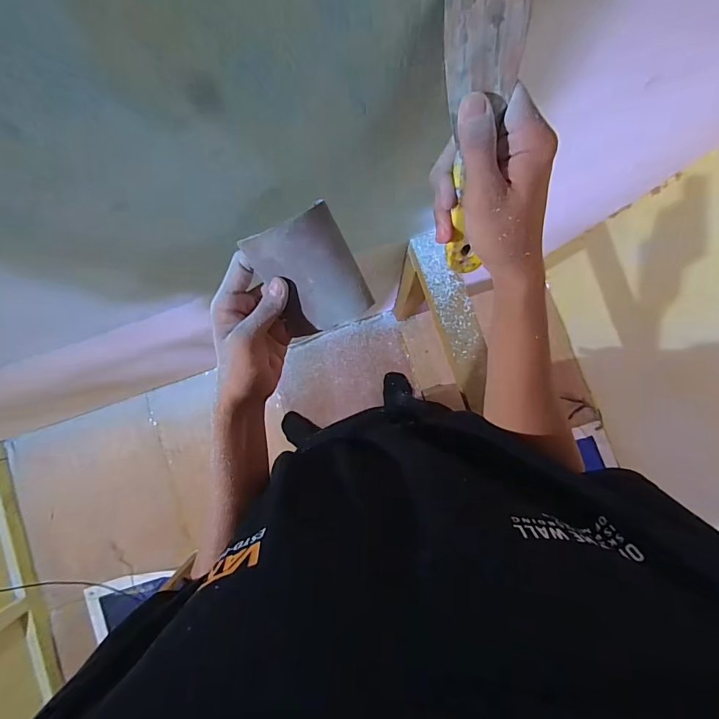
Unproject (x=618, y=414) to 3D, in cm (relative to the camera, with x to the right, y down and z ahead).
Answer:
(90.8, 19.4, 144.0)

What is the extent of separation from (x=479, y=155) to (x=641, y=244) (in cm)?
100.6

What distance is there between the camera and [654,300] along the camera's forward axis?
106.9 centimetres

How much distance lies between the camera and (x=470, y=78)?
251 mm

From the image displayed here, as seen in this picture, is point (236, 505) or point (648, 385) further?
point (648, 385)

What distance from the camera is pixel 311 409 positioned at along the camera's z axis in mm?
1629

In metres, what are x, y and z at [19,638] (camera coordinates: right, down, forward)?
(-1.268, 1.041, 1.533)

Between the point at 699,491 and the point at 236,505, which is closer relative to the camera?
the point at 236,505

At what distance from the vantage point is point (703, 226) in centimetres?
84.5

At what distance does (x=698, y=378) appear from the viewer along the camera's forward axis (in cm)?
104.7

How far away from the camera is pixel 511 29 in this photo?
23.5 centimetres

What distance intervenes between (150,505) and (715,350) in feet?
6.585

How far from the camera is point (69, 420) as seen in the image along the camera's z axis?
1.615 meters

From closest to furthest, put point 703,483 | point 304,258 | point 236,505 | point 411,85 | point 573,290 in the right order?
point 411,85 → point 304,258 → point 236,505 → point 703,483 → point 573,290

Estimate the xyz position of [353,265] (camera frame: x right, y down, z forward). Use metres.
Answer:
(-0.005, -0.083, 0.360)

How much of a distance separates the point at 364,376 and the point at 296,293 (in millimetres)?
1258

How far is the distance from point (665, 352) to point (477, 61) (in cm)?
116.6

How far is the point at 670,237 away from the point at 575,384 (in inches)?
29.14

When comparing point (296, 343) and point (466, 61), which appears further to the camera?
point (296, 343)

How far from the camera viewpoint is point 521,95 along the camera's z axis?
258 millimetres

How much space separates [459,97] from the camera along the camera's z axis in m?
0.259

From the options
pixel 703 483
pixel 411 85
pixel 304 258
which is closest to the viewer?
pixel 411 85

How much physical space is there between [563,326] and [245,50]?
1.582 metres
